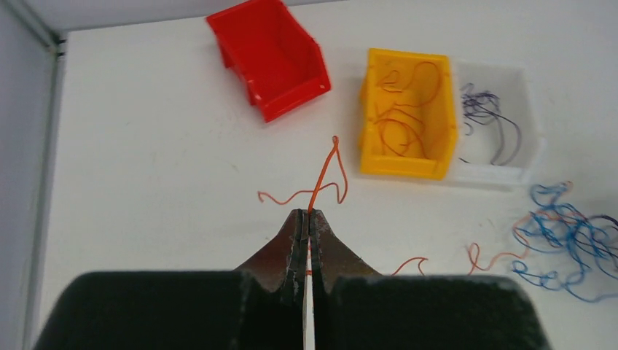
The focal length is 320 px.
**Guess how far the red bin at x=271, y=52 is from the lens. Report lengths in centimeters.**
About 55.3 cm.

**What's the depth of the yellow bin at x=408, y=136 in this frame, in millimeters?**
About 498 mm.

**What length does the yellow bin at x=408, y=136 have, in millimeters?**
About 184 mm.

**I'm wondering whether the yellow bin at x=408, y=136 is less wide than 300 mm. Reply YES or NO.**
YES.

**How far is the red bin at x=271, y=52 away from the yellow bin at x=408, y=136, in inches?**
About 10.9 in.

